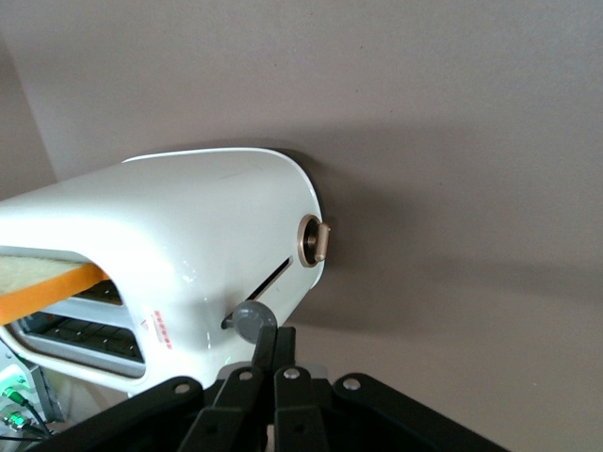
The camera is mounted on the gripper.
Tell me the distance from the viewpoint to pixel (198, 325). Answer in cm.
17.6
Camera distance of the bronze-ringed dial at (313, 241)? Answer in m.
0.267
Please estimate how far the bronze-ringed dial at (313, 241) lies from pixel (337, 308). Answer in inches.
3.6
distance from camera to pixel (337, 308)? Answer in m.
0.330
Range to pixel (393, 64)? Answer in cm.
23.9
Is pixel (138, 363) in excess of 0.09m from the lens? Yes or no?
Yes
